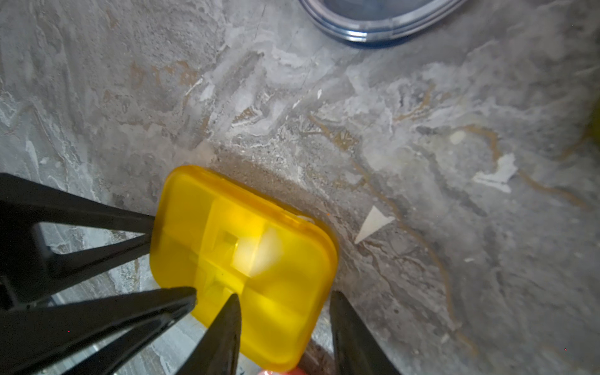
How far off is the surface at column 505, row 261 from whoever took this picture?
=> 0.087 m
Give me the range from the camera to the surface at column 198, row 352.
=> 0.063 m
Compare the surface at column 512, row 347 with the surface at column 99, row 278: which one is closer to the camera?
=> the surface at column 512, row 347
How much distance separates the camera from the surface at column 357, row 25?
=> 0.092 m
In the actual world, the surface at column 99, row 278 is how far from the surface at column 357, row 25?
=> 0.245 m
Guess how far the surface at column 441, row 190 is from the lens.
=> 0.090 m
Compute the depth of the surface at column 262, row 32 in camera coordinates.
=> 0.106 m
